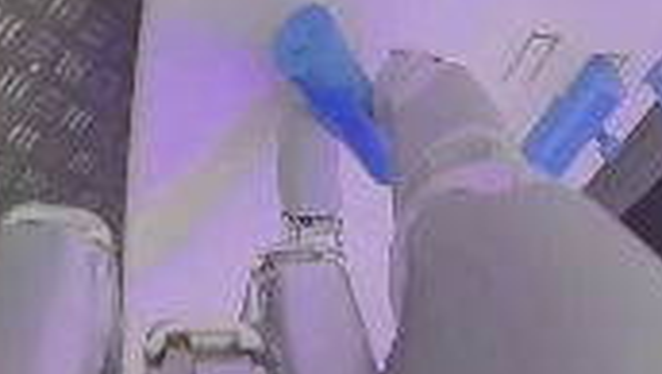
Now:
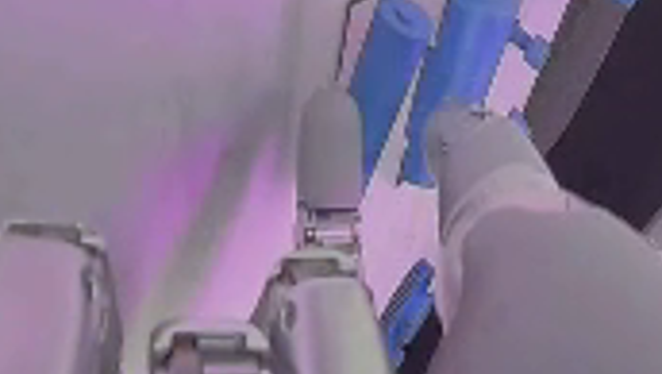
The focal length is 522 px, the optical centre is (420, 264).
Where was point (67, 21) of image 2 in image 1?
out of view
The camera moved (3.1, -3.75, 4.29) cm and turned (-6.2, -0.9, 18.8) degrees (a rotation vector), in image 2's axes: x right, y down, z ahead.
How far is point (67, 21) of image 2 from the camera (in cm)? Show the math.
Same point in image 1: out of view, so can't triangulate
Estimated depth ~ 6.6 cm
